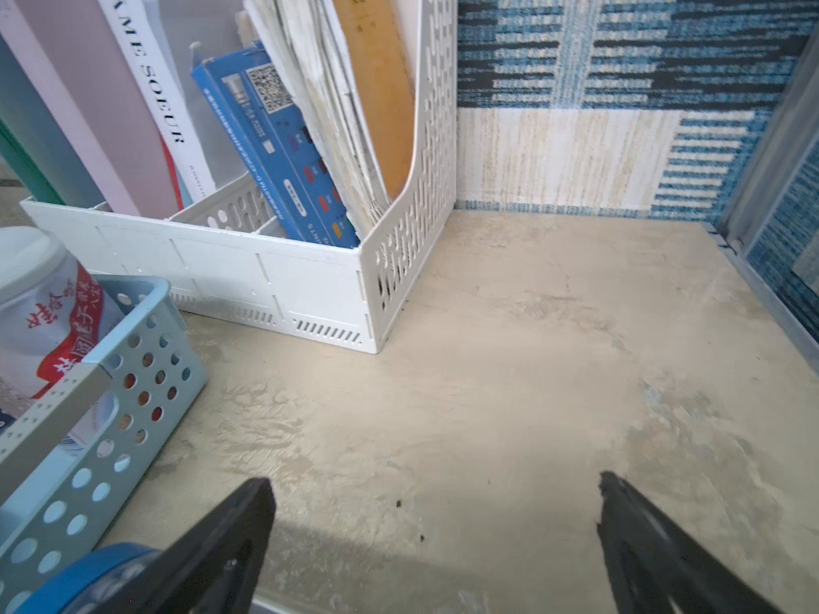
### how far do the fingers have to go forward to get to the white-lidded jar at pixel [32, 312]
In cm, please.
~7.8cm

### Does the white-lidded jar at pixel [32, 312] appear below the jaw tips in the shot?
no

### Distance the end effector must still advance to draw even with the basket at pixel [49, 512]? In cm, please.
~3.8cm

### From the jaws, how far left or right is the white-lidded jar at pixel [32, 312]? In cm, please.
19.0cm left

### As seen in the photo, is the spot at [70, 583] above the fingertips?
no

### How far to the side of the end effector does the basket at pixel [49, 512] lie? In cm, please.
17.9cm left

